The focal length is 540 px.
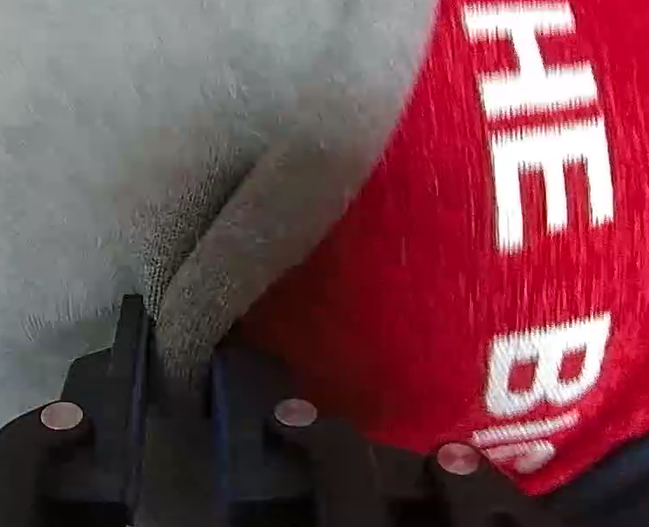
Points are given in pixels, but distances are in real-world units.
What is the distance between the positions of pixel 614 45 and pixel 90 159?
15.9 cm

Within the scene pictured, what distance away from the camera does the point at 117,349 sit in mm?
98

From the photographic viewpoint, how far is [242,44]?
0.129m

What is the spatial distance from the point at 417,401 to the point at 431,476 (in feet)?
0.205

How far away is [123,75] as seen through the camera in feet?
0.416

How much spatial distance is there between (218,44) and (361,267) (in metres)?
0.067

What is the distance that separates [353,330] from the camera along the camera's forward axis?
13.1 centimetres

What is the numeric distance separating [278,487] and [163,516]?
2.60 inches

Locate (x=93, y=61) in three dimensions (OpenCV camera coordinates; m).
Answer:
(-0.061, -0.054, 0.127)

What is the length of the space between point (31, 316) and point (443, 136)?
4.51 inches

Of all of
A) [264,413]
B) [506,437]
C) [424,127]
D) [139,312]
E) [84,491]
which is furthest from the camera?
[506,437]

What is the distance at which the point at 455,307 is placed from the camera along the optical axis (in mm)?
135

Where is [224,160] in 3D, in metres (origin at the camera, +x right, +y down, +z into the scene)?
(-0.024, -0.024, 0.124)

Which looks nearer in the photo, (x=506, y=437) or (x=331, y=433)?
(x=331, y=433)

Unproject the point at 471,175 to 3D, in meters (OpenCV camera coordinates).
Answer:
(0.038, -0.021, 0.132)

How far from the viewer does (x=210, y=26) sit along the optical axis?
129mm

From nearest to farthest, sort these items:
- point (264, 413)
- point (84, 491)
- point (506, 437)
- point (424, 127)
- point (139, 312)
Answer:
point (84, 491), point (264, 413), point (139, 312), point (424, 127), point (506, 437)

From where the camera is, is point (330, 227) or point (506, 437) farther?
point (506, 437)

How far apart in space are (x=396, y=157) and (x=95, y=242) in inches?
3.03

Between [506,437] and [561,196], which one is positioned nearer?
[561,196]

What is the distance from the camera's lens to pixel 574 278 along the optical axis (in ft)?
0.459

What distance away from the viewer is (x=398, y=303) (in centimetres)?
13.2

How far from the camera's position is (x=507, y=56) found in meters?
0.137
